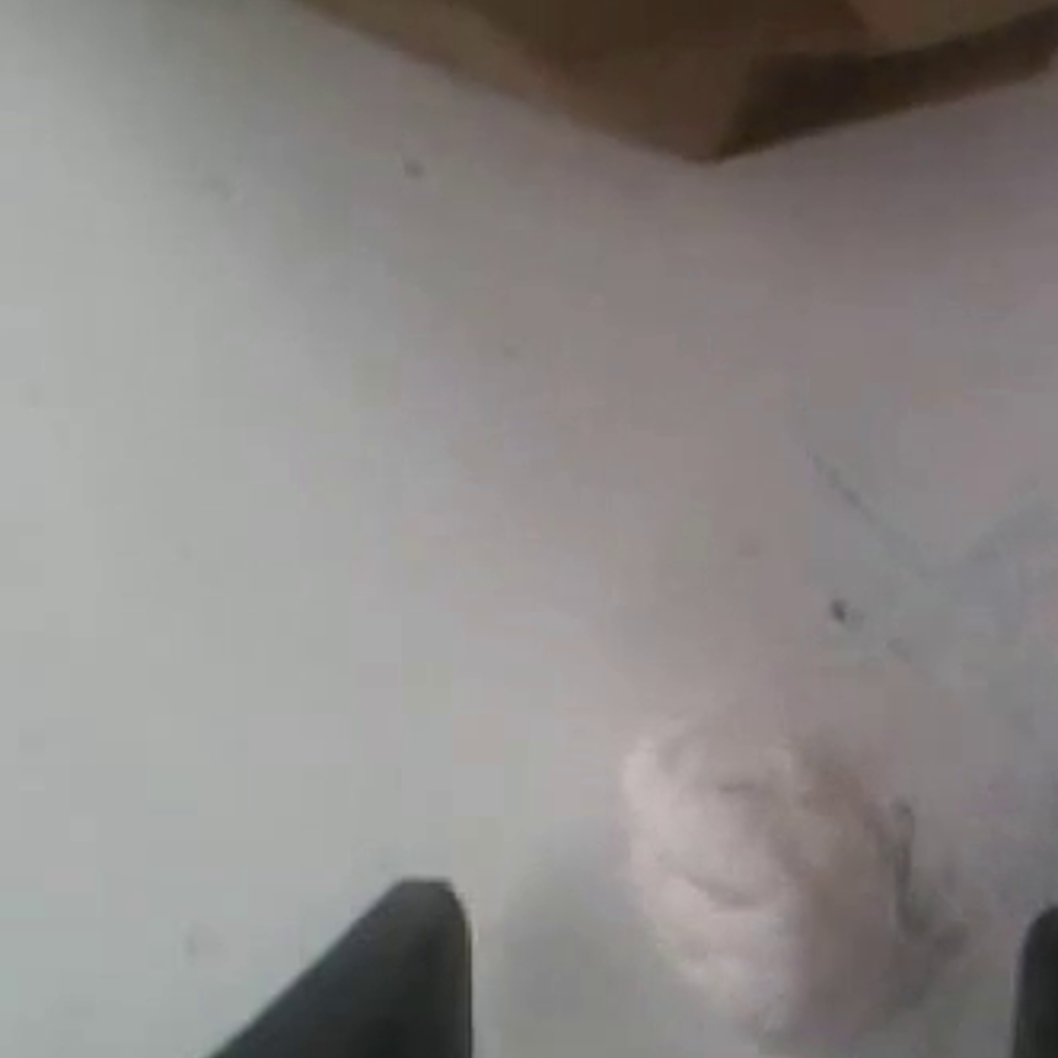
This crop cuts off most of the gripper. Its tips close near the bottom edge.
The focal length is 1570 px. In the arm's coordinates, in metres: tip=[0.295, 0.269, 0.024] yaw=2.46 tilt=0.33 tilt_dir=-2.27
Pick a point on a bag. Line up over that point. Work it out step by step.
Bag: at (705, 27)
Spot straight below the gripper: (744, 963)
Gap right in the picture: about -0.005 m
Gap up in the picture: about 0.066 m
Picture right, in the arm's axes = (cos(yaw), sin(yaw)) = (cos(2.46), sin(2.46)) = (-0.777, 0.630)
Picture up, in the arm's axes = (-sin(yaw), cos(yaw)) = (-0.630, -0.777)
Move = gap right * picture right + gap up * picture up = -0.005 * (-0.777, 0.630) + 0.066 * (-0.630, -0.777) = (-0.038, -0.054) m
Goal = tip + move = (0.295, 0.269) + (-0.038, -0.054) = (0.257, 0.215) m
Length of the move = sqrt((-0.038)^2 + (-0.054)^2) = 0.066 m
Already lined up (within 0.02 m)? 0.066 >= 0.02, so no
